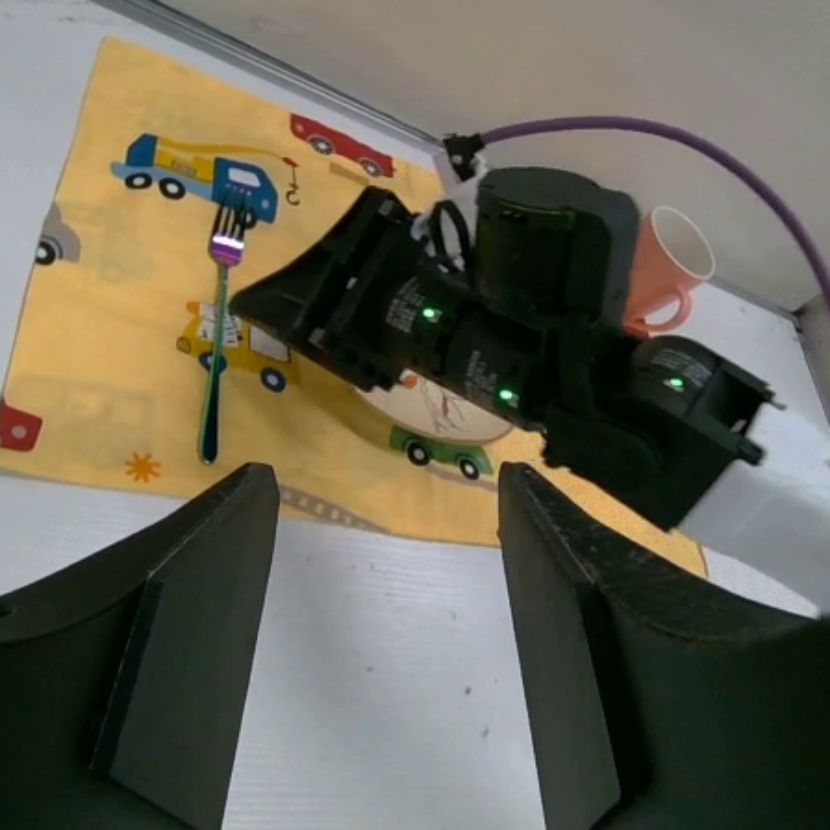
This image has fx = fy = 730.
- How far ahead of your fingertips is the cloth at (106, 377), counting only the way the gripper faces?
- I'd say 19.7 centimetres.
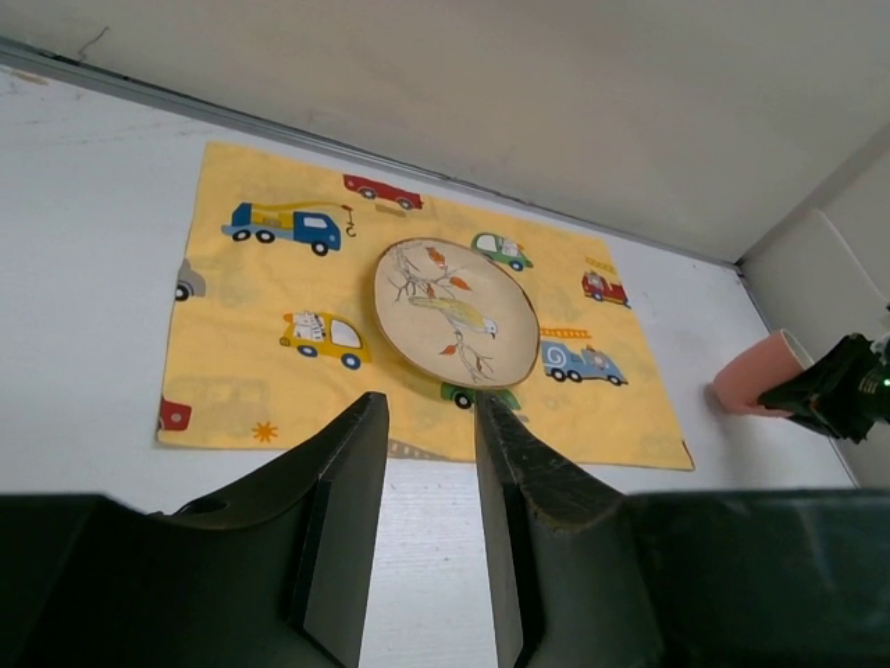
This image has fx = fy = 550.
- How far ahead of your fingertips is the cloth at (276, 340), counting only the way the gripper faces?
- I'd say 22.8 centimetres.
